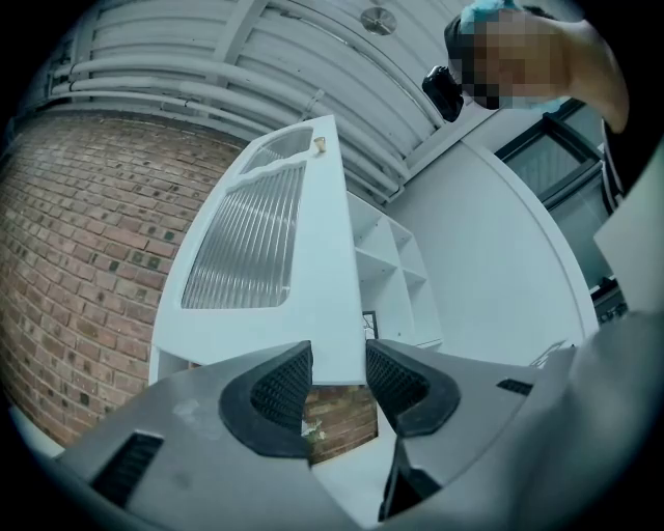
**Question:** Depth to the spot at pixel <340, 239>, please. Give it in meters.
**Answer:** 0.142 m

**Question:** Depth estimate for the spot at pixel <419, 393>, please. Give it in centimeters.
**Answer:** 5.4 cm

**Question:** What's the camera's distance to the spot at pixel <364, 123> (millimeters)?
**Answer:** 1130 mm

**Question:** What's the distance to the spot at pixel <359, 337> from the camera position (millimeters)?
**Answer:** 110 mm

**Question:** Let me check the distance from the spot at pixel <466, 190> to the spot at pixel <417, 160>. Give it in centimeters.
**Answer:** 57.5 cm

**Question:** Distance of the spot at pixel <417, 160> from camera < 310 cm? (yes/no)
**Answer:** Yes

